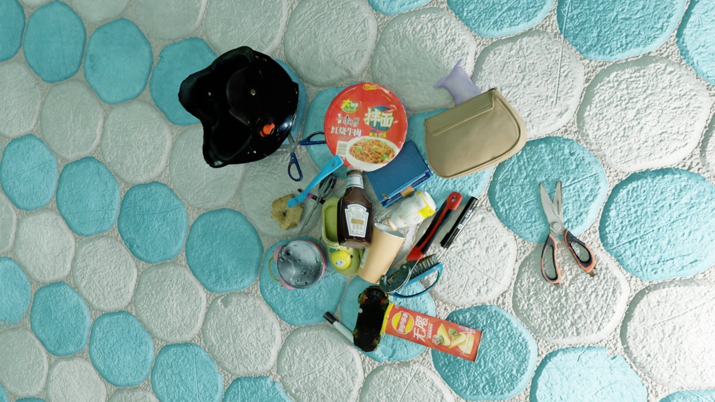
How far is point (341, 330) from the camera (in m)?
1.22
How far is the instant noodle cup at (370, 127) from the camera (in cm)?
115.1
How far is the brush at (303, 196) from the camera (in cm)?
119.7
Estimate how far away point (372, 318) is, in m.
1.18
